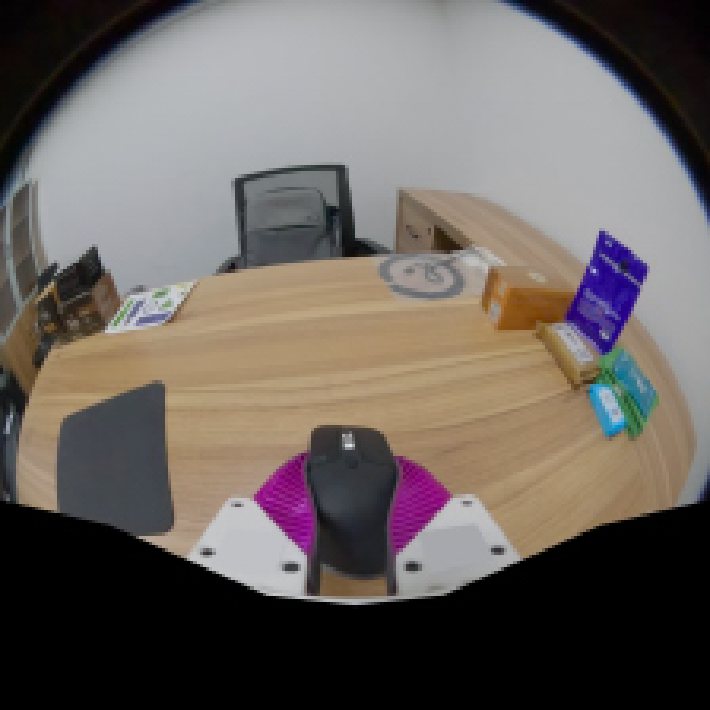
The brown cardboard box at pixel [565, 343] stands 1.3 inches high.
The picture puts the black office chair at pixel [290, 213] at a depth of 31.3 inches.
